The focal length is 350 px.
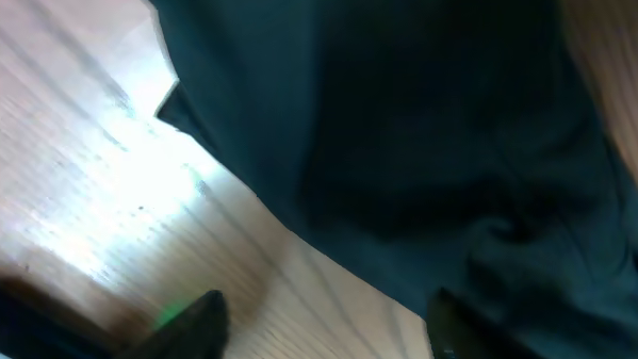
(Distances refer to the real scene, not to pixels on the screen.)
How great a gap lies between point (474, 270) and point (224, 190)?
0.131 meters

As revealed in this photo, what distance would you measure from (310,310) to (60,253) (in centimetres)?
13.5

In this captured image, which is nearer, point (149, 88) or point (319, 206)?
point (149, 88)

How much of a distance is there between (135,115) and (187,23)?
4.5 centimetres

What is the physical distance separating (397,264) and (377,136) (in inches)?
2.65

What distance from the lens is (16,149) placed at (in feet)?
0.509

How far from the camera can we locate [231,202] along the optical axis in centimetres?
16.4

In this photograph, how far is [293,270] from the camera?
0.598ft

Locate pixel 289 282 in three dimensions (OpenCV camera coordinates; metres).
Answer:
(-0.016, 0.056, 0.186)

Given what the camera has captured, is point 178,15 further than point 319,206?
No

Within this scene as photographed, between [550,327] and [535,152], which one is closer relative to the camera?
[535,152]

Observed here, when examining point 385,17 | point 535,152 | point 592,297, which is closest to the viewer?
point 385,17

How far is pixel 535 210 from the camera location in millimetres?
161

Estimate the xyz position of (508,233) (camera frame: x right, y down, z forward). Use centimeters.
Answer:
(9.3, 2.7, 16.6)

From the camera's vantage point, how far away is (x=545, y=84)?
0.136 metres

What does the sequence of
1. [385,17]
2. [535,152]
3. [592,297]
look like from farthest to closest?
[592,297] → [535,152] → [385,17]

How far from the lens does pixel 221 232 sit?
0.565 ft

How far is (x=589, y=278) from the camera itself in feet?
0.568

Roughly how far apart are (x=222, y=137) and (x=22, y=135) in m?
0.087

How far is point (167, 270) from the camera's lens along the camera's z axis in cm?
18.4

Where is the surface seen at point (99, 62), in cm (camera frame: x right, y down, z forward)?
(-8.6, -4.6, 13.7)

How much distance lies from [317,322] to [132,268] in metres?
0.105

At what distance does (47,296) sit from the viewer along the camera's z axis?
0.194m
